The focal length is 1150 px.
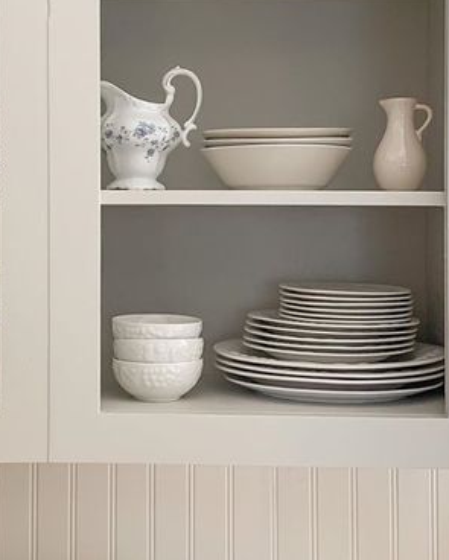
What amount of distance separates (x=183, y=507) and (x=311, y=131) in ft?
1.82

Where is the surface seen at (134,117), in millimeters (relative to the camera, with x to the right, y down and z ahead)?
(-100, -180, 1278)

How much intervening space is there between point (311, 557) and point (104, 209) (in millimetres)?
554

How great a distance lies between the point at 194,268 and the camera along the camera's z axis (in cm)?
153

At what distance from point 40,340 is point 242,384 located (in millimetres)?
250

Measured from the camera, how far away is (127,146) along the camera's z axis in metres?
1.28

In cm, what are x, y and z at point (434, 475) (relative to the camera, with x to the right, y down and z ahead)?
(28, 26, 154)

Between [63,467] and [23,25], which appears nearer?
[23,25]

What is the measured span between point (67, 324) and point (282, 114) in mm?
469

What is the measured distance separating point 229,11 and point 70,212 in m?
0.44

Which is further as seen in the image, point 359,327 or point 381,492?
point 381,492

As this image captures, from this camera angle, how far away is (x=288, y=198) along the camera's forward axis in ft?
4.04

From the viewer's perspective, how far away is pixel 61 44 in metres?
1.20

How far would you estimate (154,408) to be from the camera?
4.07 feet

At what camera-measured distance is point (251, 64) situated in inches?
59.6

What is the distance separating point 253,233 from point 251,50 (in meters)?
0.24

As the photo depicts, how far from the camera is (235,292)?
1529mm

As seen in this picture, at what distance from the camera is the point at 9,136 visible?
47.5 inches

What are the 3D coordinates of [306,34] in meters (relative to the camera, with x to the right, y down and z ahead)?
(0.11, -0.32, 1.51)

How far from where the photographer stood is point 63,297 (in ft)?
3.98

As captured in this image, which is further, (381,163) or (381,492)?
(381,492)
